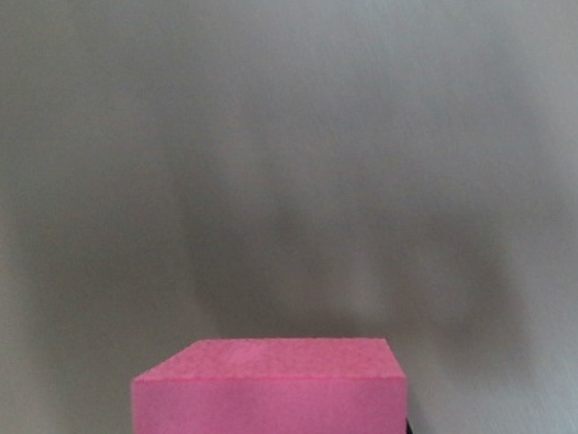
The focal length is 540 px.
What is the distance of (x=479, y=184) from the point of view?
196mm

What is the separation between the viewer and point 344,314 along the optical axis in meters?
0.207

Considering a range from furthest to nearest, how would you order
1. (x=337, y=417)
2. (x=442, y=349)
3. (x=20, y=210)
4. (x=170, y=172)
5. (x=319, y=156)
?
(x=20, y=210) → (x=170, y=172) → (x=319, y=156) → (x=442, y=349) → (x=337, y=417)

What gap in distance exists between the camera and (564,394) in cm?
18.0

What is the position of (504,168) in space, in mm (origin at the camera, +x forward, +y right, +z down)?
(193, 78, -18)

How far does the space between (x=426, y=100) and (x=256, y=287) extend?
99 millimetres

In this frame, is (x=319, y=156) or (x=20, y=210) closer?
(x=319, y=156)

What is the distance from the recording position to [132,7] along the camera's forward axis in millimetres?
251

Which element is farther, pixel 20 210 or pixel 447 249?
pixel 20 210

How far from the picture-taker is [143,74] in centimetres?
24.6

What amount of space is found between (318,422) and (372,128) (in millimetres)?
127

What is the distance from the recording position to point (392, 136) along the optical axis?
208mm

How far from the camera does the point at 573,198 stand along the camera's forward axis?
0.606 ft

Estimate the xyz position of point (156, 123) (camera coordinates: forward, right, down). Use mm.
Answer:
(242, -58, -41)

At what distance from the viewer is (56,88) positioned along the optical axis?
26.1cm

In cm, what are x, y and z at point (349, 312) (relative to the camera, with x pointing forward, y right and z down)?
(20.7, 2.3, 3.7)

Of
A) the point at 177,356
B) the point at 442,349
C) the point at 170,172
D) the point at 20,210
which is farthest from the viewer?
the point at 20,210

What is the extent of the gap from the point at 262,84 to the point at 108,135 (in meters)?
0.076

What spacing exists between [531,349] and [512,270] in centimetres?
2.8

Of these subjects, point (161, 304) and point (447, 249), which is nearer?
point (447, 249)

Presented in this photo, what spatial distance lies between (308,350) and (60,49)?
0.195 m

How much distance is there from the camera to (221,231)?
22.7 cm
